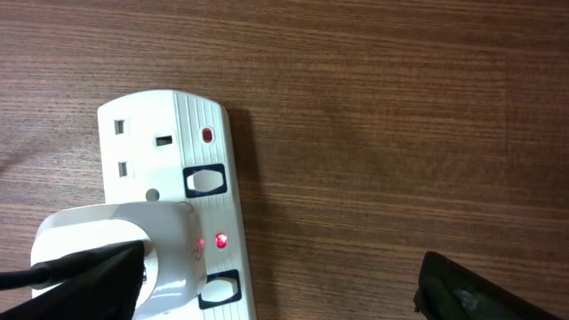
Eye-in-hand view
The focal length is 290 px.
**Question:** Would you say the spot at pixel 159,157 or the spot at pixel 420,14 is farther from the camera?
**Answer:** spot at pixel 420,14

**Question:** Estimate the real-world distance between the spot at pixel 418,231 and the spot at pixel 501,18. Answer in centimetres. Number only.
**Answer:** 13.1

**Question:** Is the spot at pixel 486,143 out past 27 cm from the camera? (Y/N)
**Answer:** N

